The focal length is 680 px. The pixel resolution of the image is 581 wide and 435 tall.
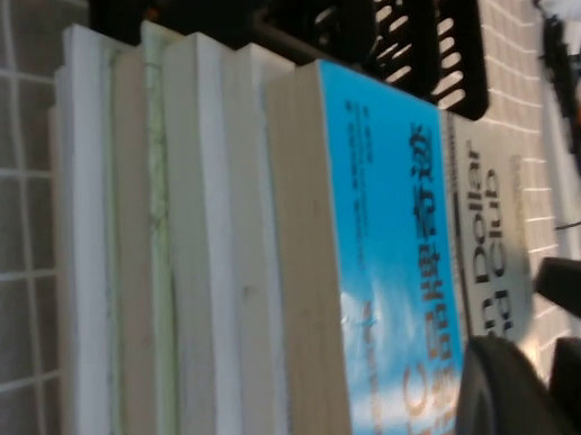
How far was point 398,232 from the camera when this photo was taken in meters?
0.28

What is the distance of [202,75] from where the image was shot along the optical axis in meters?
0.24

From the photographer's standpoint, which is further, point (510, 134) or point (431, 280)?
point (510, 134)

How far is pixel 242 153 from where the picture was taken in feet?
0.81

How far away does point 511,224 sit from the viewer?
0.41m

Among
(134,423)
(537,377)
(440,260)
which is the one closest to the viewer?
(537,377)

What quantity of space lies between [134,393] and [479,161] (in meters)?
0.24

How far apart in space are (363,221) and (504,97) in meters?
0.69

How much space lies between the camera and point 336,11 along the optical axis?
348 millimetres

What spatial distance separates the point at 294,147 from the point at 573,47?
104.0cm

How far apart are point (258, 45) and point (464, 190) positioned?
0.470 feet

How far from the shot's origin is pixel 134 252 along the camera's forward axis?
0.790 ft

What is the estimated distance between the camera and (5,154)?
265 millimetres

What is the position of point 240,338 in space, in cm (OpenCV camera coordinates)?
(-1.8, 4.3, 23.8)

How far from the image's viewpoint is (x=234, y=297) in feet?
0.79

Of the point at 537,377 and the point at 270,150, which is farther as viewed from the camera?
the point at 270,150

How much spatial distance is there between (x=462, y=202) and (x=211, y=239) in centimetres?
16.6

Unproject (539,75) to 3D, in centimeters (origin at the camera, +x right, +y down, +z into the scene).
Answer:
(38.0, -21.7, 106.0)

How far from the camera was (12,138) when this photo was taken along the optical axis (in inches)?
10.61

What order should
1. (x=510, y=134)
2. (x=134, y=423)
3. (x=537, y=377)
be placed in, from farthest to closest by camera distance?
(x=510, y=134), (x=134, y=423), (x=537, y=377)

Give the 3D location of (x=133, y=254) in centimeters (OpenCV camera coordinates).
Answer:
(-5.6, 1.3, 24.1)

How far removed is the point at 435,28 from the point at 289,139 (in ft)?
0.69

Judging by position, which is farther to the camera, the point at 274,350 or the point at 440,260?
the point at 440,260
